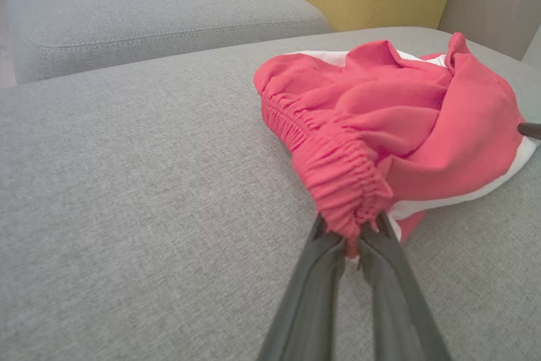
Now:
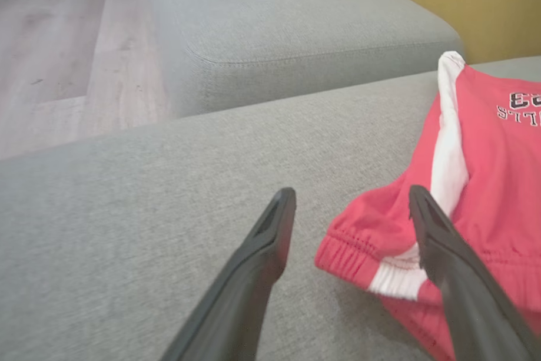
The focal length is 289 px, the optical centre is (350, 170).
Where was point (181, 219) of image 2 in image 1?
out of view
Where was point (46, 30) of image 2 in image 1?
out of view
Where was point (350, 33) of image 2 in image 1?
[201, 14]
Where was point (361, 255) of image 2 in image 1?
moved
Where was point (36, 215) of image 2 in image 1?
out of view
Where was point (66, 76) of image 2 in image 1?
out of view
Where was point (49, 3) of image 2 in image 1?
out of view
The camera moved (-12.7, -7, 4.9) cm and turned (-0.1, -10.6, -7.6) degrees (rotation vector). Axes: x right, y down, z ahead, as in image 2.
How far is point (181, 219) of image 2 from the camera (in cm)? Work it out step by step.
Match in image 1: out of view, so can't triangulate
Depth by eye ≈ 15.4 cm
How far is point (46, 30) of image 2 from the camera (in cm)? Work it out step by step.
Match in image 1: out of view, so can't triangulate
Depth by eye ≈ 111.1 cm
